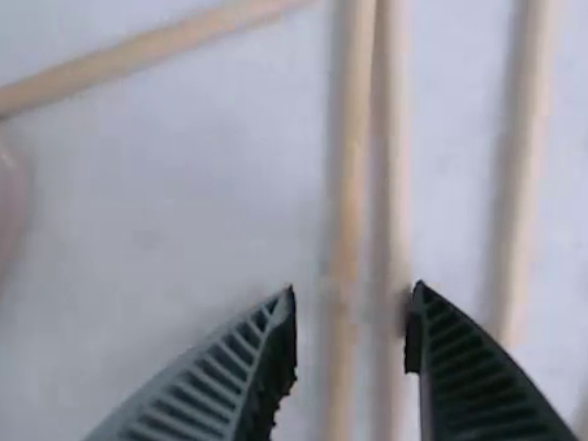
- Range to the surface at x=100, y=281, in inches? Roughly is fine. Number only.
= 6
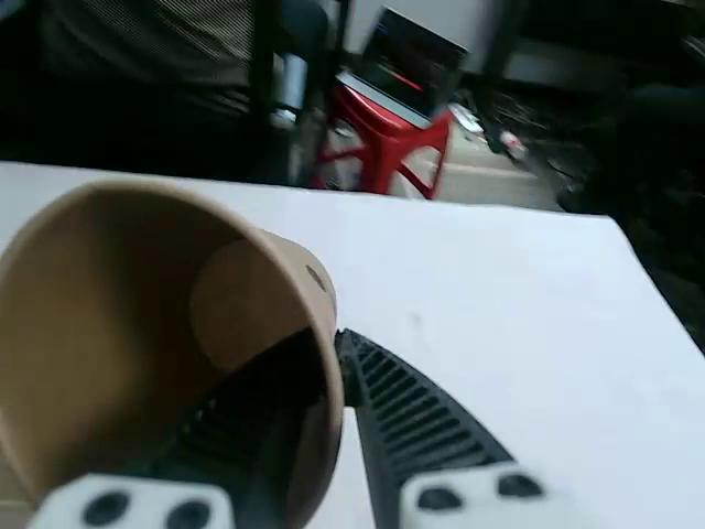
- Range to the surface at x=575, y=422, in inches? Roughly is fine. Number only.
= 16
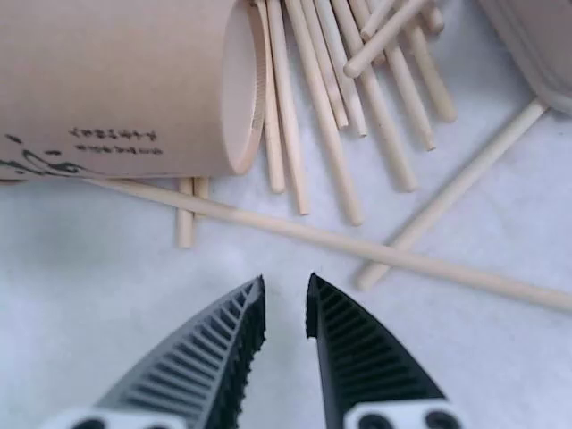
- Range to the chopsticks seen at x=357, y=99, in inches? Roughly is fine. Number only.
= 7
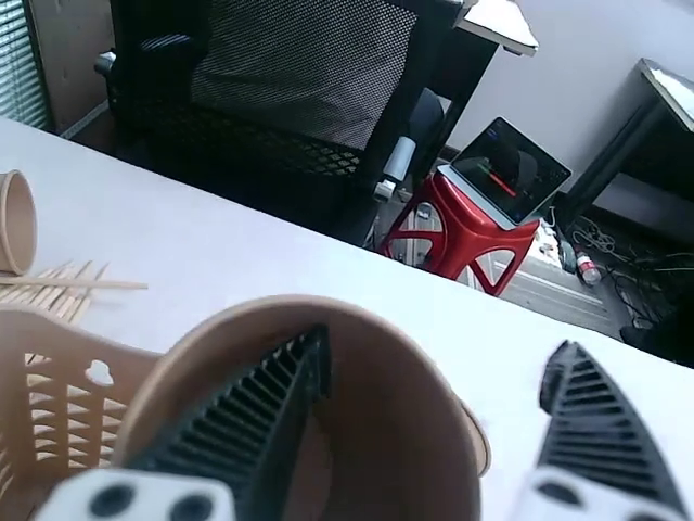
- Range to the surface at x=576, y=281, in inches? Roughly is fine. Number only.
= 57
